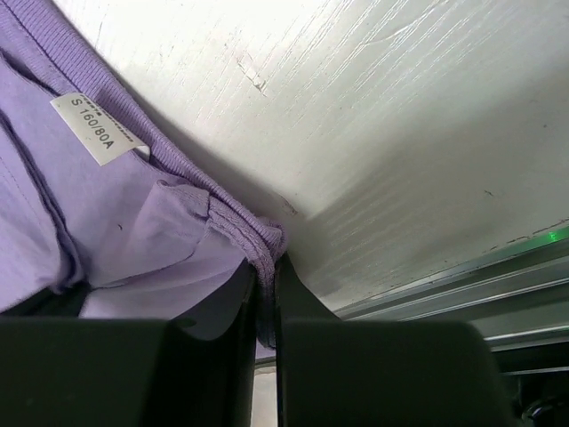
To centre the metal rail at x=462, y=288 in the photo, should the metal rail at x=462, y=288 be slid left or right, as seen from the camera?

left

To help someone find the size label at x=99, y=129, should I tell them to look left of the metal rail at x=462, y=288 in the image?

yes

